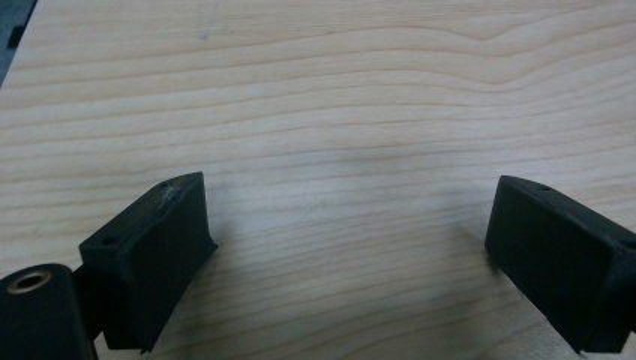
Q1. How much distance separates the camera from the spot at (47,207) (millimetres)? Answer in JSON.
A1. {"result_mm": 108}

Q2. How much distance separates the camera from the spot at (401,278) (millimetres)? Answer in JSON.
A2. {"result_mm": 96}

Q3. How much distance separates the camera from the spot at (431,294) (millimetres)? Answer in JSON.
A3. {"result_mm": 93}

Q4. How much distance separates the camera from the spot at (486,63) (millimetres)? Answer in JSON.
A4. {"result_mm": 132}

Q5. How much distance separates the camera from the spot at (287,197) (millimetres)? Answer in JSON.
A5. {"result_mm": 108}

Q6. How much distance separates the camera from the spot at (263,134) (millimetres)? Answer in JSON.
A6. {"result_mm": 119}

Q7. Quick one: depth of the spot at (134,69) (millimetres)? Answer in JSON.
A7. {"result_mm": 134}

